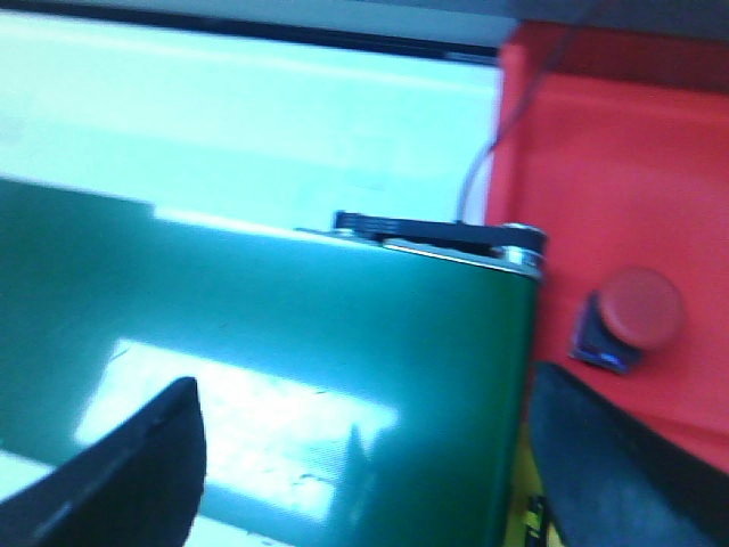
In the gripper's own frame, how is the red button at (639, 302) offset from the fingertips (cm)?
right 12.6 cm, then down 4.0 cm, then forward 14.3 cm
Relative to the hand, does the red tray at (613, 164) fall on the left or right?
right
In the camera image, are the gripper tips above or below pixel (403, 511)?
above
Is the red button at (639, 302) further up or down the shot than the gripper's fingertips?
up
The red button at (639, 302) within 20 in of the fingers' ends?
yes
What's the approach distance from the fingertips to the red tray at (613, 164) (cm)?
27.0 cm
